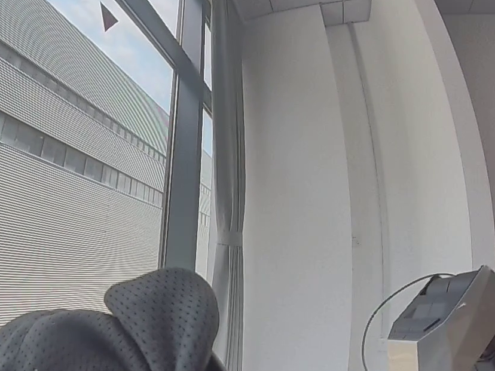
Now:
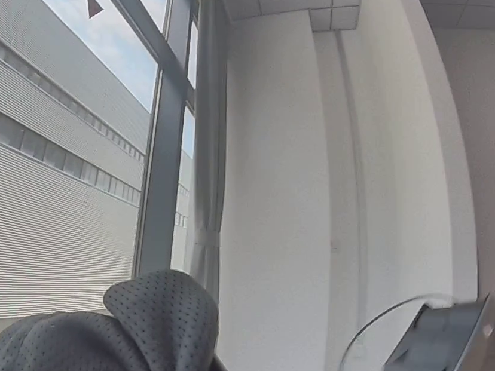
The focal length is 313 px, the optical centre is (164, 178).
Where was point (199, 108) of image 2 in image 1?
[216, 108]
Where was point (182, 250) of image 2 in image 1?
[206, 250]
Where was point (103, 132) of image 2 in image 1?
[120, 136]
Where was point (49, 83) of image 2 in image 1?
[66, 91]
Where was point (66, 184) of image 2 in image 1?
[87, 188]
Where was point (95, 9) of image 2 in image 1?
[110, 21]
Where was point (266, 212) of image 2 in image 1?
[285, 209]
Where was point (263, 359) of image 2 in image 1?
[288, 356]
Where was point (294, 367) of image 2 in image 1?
[319, 363]
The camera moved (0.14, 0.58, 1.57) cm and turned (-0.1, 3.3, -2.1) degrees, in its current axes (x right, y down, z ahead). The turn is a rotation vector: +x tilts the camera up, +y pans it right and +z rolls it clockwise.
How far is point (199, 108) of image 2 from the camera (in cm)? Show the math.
Match in image 1: (216, 108)
Lens distortion: small
Corrected for the turn = (216, 108) rotated by (0.1, -3.3, 2.1) degrees = (200, 110)
Disparity in y = 110 − 108 = 2 px, too small to triangulate
Depth by eye ≈ 193.8 cm
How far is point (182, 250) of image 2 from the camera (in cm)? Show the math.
Match in image 1: (206, 250)
Lens distortion: small
Corrected for the turn = (206, 250) rotated by (0.1, -3.3, 2.1) degrees = (185, 250)
Disparity in x = 185 − 182 = 3 px, too small to triangulate
Depth by eye ≈ 178.4 cm
